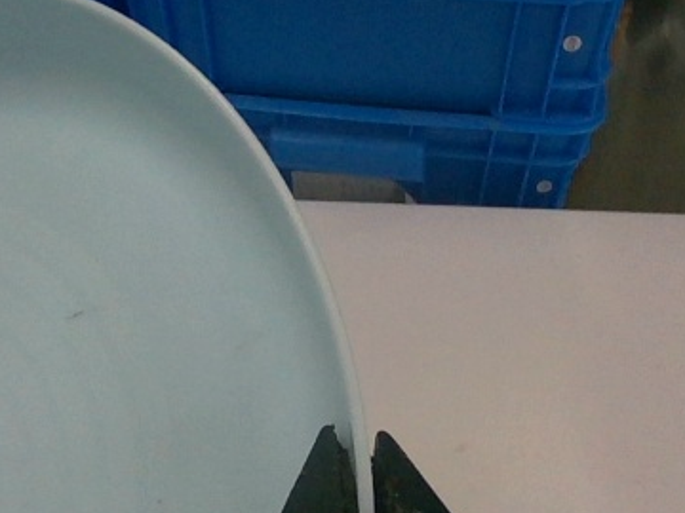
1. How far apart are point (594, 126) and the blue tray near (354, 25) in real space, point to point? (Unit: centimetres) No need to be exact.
16 cm
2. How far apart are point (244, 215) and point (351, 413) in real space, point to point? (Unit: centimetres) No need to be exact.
4 cm
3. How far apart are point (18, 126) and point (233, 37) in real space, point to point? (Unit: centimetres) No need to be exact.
36 cm
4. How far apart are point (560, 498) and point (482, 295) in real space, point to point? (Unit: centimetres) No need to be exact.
13 cm
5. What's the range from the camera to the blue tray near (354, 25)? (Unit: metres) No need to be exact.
0.46 m
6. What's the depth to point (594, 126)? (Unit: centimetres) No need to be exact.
49 cm
